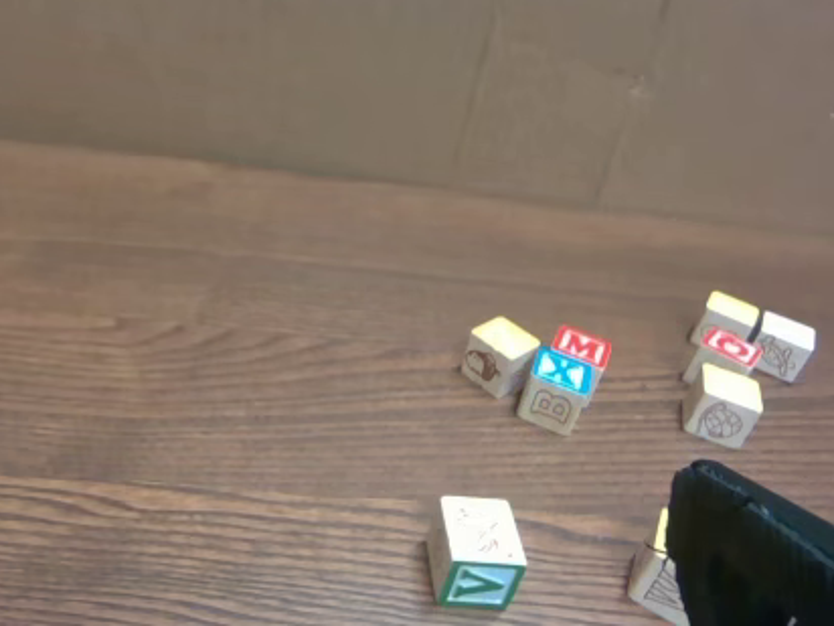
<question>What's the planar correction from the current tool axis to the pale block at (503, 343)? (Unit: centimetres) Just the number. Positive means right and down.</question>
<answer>+10.1, +13.0</answer>
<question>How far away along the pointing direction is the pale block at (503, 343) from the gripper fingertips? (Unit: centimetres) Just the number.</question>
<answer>24.0</answer>
